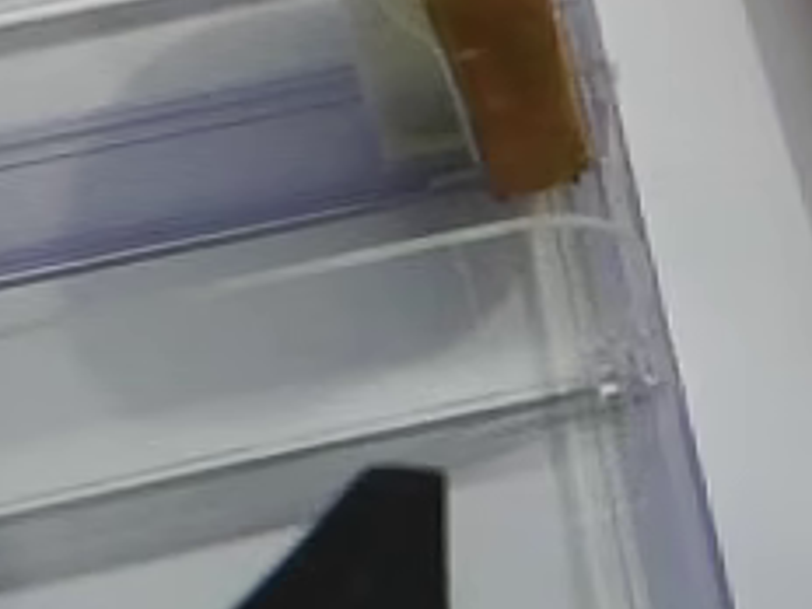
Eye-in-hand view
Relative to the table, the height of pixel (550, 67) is 62 millimeters.
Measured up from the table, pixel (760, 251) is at 0 millimeters.
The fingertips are 167 millimeters off the table.
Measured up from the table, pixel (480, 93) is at 61 millimeters.
